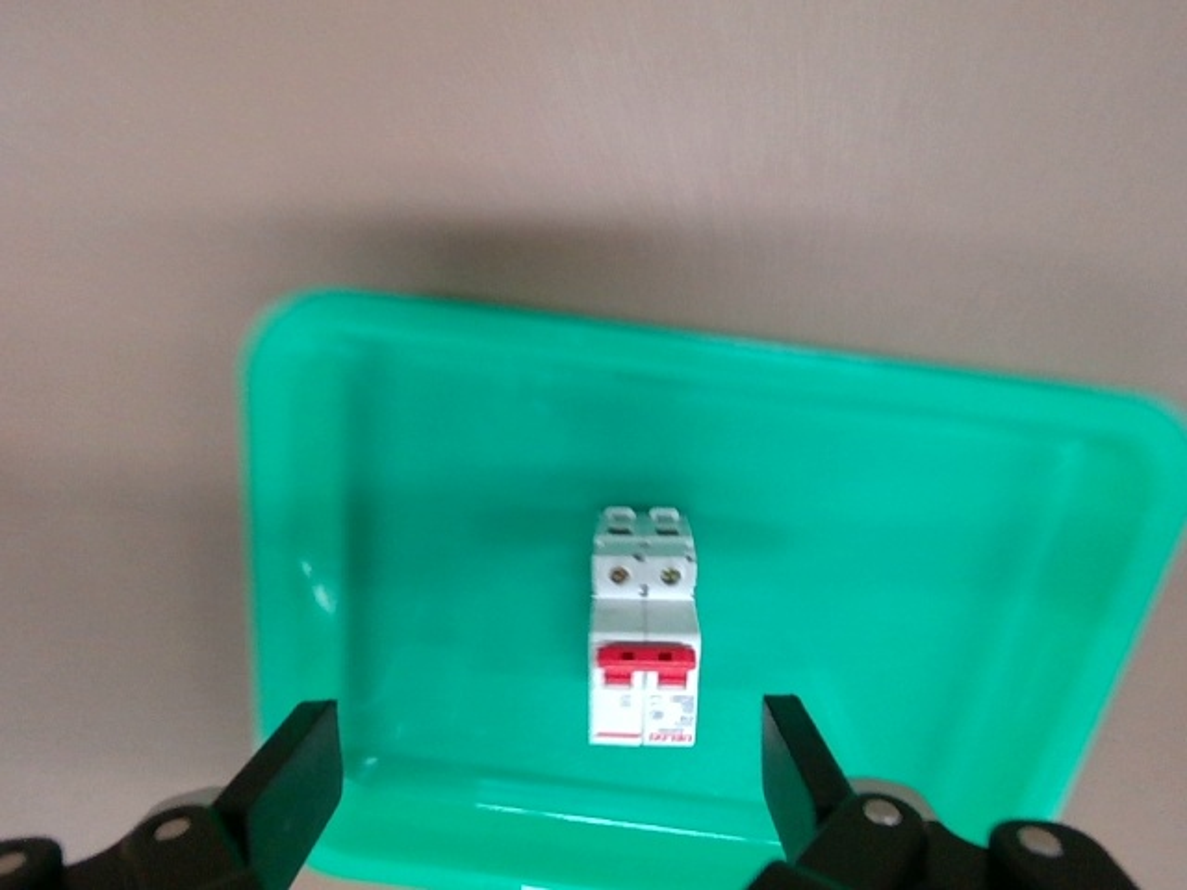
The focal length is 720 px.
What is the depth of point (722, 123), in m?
0.235
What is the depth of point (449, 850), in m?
0.320
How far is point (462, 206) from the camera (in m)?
0.247
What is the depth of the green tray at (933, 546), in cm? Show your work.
Actual size ≈ 32.7 cm
Edges: (252, 575), (1123, 662)
Apparent size = sqrt((1123 - 252)^2 + (662 - 575)^2) = 875 px
Depth = focal length * actual size / apparent size = 720 * 32.7 / 875 = 26.9 cm
